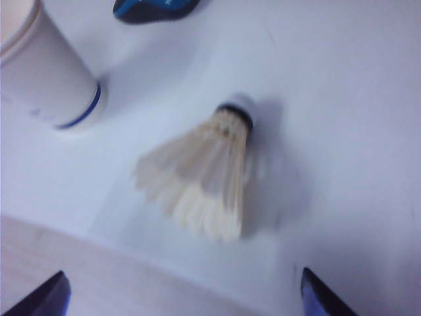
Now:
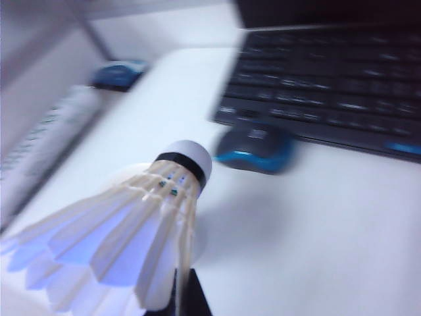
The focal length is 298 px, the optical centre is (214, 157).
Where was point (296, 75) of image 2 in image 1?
out of view
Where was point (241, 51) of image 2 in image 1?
out of view
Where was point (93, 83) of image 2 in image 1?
out of view
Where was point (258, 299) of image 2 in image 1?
[165, 133]
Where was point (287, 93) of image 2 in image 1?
out of view
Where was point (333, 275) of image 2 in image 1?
[238, 92]
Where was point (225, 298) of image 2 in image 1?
[134, 141]
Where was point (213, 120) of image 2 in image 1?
out of view
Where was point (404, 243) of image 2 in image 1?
[307, 46]
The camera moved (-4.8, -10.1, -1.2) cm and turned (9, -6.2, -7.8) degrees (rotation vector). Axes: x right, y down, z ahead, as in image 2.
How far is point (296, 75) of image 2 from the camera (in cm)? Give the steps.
Same point in image 1: out of view, so can't triangulate
Estimated depth ≈ 34.4 cm
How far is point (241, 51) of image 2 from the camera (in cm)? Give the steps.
Same point in image 1: out of view, so can't triangulate
Estimated depth ≈ 40.3 cm
